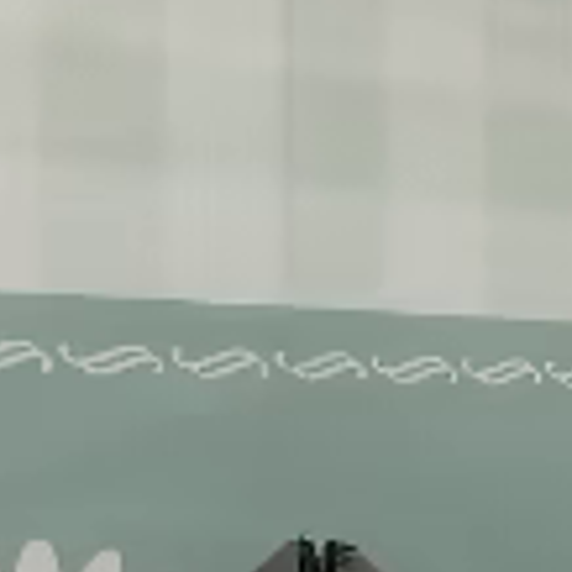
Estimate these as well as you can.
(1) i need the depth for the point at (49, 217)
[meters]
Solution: ~0.378 m
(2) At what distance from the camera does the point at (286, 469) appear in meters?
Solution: ~0.397 m
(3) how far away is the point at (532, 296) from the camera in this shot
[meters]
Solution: ~0.443 m
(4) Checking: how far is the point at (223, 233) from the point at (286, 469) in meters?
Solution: ~0.077 m
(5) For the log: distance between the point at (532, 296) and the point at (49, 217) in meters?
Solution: ~0.171 m
